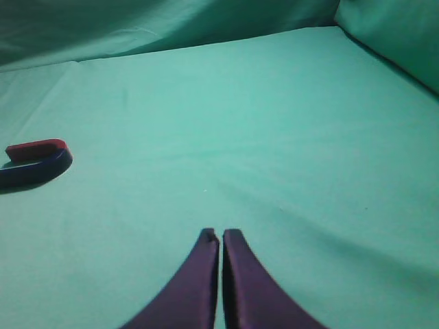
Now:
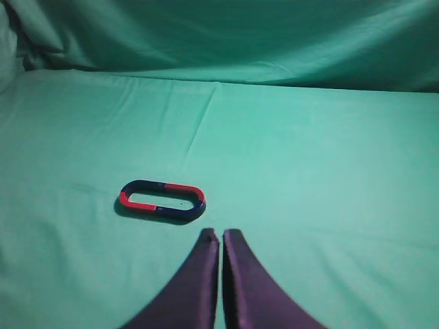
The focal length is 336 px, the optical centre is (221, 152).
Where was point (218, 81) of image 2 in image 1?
[73, 60]
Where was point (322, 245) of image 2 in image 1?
[215, 165]
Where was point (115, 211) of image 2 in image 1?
out of view
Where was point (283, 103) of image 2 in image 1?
[153, 62]
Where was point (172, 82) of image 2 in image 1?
[14, 72]
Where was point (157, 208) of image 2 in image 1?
out of view
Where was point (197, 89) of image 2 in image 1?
[47, 71]
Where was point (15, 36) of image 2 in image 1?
out of view
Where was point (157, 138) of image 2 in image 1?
out of view
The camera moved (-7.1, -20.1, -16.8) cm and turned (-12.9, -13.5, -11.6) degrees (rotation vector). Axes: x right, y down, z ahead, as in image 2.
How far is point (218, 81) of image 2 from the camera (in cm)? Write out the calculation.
Match in image 1: (73, 60)
Lens distortion: small
With the camera's turn undone = (73, 60) rotated by (12.9, 13.5, 11.6) degrees = (179, -40)
Disparity in y = -40 - 81 = -121 px
Pixels from centre = -40 - 152 = -192 px
Depth = (focal length × move down - pixels from centre × move ahead) / disparity = (336 × (-20.1) - (-192) × (-16.8)) / (-121) = (-6753.6 - 3225.6) / (-121) = -9979.2 / (-121) = 82.5 cm
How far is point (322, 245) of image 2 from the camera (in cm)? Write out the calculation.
Match in image 1: (215, 165)
Lens distortion: small
With the camera's turn undone = (215, 165) rotated by (12.9, 13.5, 11.6) degrees = (301, 95)
Disparity in y = 95 - 245 = -150 px
Pixels from centre = 95 - 152 = -57 px
Depth = (focal length × move down - pixels from centre × move ahead) / disparity = (336 × (-20.1) - (-57) × (-16.8)) / (-150) = (-6753.6 - 957.6) / (-150) = -7711.2 / (-150) = 51.4 cm
